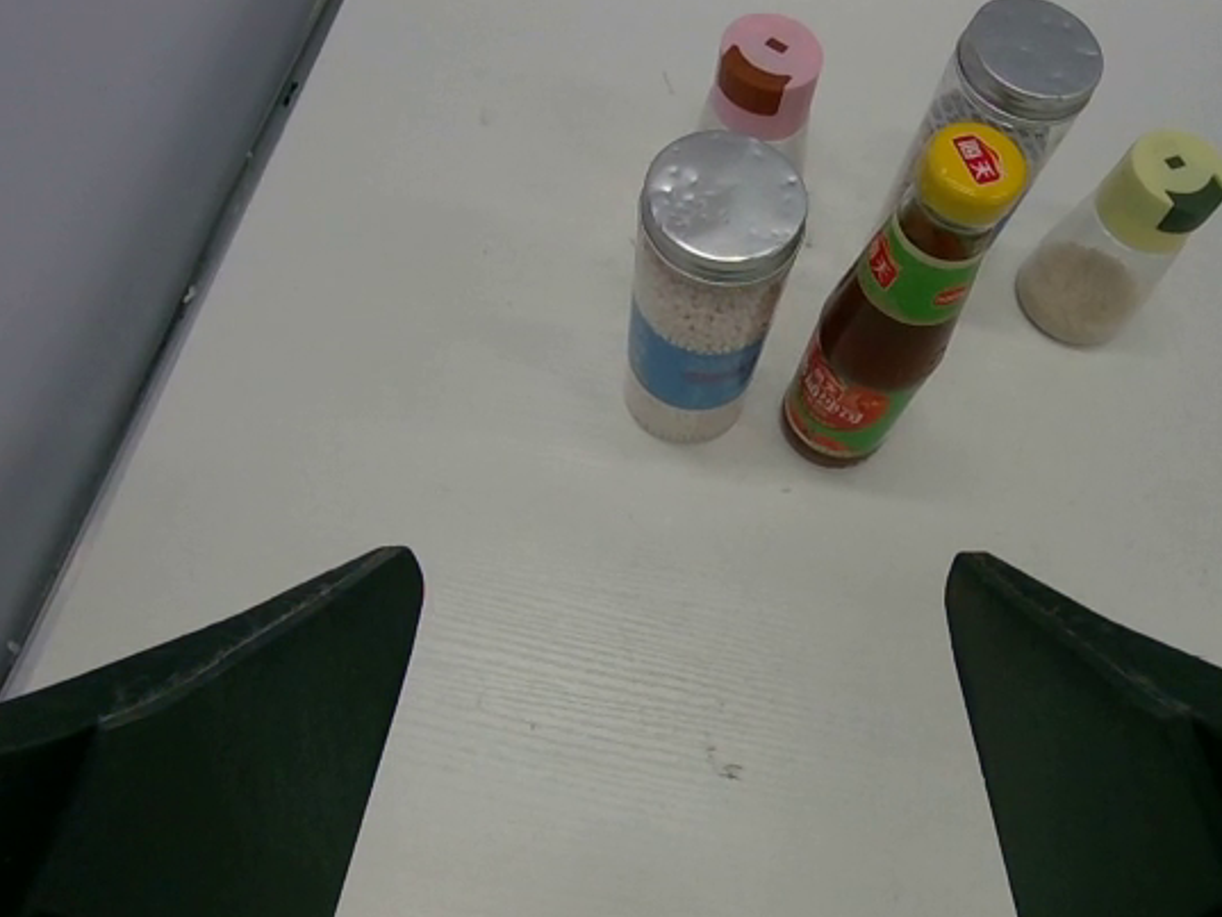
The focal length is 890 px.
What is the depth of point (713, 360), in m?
0.349
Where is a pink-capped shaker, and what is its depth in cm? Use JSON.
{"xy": [763, 83], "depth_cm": 37.8}
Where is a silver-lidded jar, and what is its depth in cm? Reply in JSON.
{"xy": [711, 292], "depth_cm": 30.5}
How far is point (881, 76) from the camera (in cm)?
53.0
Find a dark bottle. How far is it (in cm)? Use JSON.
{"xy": [890, 326], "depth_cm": 31.7}
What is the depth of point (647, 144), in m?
0.489
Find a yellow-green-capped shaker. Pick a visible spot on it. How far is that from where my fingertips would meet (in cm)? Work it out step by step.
Where the fingertips would meet: at (681, 568), depth ≈ 14.9 cm
Yellow-green-capped shaker: at (1116, 244), depth ≈ 41.1 cm
Ahead = object depth - fingertip depth = 41.1 - 14.9 = 26.2 cm
Right of the fingertips ≈ 19.2 cm
Down from the fingertips ≈ -12.0 cm
Distance = √(ahead² + right² + down²) = √(26.2² + 19.2² + (-12.0)²) = 34.6 cm
